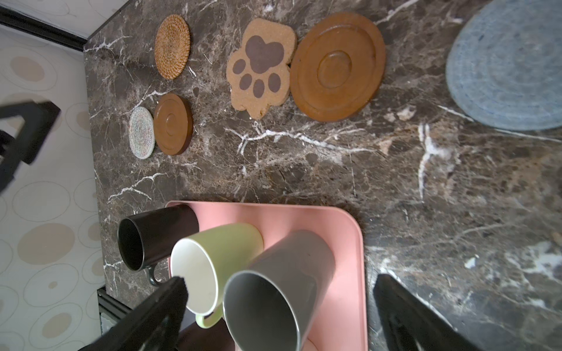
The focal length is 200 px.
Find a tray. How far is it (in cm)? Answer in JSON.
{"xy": [338, 332], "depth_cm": 25.0}
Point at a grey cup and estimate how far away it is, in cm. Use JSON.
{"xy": [278, 272], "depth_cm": 16.6}
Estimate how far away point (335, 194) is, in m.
0.244
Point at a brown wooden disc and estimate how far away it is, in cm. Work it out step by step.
Position in the image: (338, 60)
Endpoints: (303, 39), (373, 95)
Size in pixels = √((373 − 303)² + (95 − 39)²) = 90 px
Physical size ≈ 10.8 cm
Depth = focal length × physical size ÷ size in pixels = 200 × 10.8 ÷ 90 = 24.0 cm
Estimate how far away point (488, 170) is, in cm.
17.6
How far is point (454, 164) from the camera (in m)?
0.187
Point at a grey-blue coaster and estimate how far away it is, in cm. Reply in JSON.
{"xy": [504, 61], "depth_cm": 16.3}
